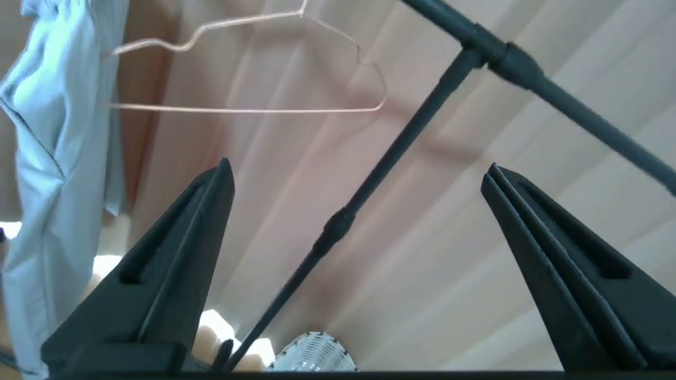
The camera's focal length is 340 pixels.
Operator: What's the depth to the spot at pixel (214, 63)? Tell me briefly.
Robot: That's 62.3 cm.
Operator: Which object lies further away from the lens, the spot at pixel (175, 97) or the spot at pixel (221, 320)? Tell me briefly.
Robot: The spot at pixel (221, 320) is farther.
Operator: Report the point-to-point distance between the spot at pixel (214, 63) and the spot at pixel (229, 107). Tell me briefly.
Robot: ~8.3 cm
